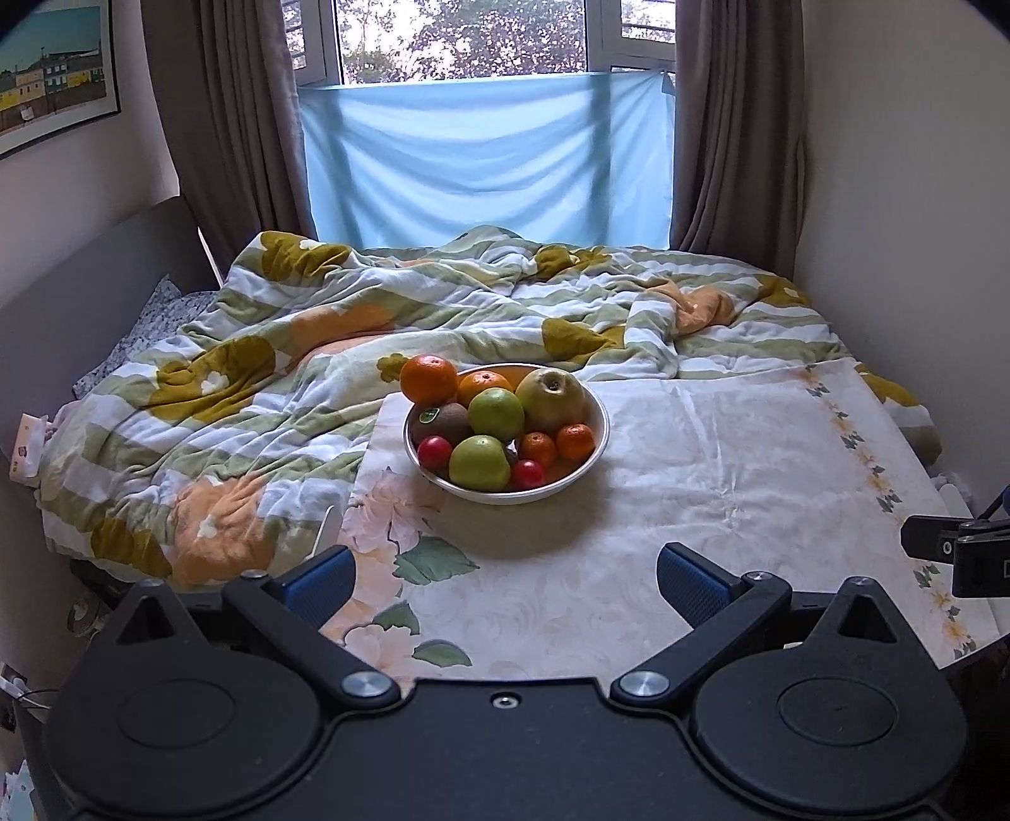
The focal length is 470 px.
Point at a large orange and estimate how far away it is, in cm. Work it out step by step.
Pixel: (426, 377)
Endpoints: (399, 380), (456, 380)
Size in the image = 456 − 399 = 57 px
Physical size ≈ 5.6 cm
Distance = focal length × physical size / size in the image = 470 × 5.6 / 57 = 46.2 cm
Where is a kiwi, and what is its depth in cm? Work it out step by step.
Pixel: (447, 420)
Endpoints: (409, 434), (466, 421)
Size in the image = √((466 − 409)² + (434 − 421)²) = 58 px
Physical size ≈ 5.5 cm
Distance = focal length × physical size / size in the image = 470 × 5.5 / 58 = 44.6 cm
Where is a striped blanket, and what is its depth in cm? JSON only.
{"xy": [205, 463], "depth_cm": 73.9}
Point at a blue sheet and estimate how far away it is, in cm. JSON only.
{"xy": [548, 158], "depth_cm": 138.3}
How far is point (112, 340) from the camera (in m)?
0.926
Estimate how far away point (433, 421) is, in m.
0.429
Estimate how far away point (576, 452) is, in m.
0.420
